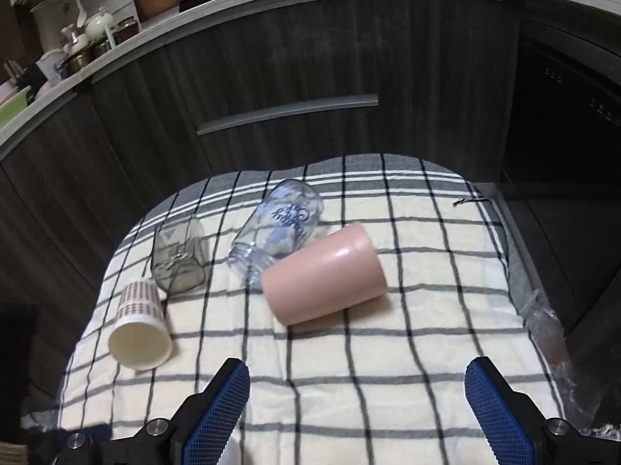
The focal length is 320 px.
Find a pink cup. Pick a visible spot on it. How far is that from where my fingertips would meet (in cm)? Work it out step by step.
Where the fingertips would meet: pixel (359, 365), depth ≈ 12.9 cm
Pink cup: pixel (336, 272), depth ≈ 27.7 cm
Forward = object depth - fingertip depth = 27.7 - 12.9 = 14.8 cm
Right of the fingertips ≈ -1.9 cm
Down from the fingertips ≈ -4.0 cm
Total distance = √(forward² + right² + down²) = √(14.8² + (-1.9)² + (-4.0)²) = 15.4 cm
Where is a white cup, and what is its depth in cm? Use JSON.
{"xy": [139, 342], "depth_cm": 27.1}
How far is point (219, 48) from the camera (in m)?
0.665
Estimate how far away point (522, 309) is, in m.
0.732
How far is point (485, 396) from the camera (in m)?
0.094
